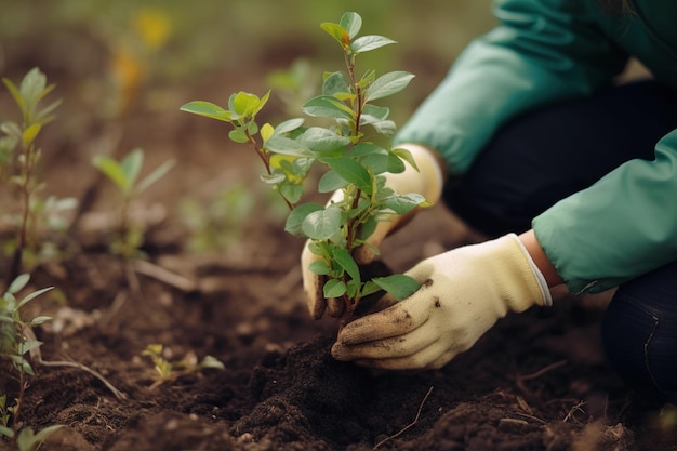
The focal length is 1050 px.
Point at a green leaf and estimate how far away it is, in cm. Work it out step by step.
Pixel: (207, 110)
Edges: (182, 106), (230, 115)
Apparent size = √((230 - 182)² + (115 - 106)²) = 49 px
Physical size ≈ 4.3 cm
Depth = focal length · physical size / apparent size = 1050 · 4.3 / 49 = 92.1 cm
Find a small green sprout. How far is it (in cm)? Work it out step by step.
Pixel: (339, 162)
Edges: (321, 24), (352, 314)
Apparent size = √((352 - 321)² + (314 - 24)²) = 292 px
Physical size ≈ 25.7 cm
Depth = focal length · physical size / apparent size = 1050 · 25.7 / 292 = 92.4 cm
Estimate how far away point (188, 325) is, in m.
1.206
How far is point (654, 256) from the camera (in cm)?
98.7
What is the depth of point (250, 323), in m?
1.208
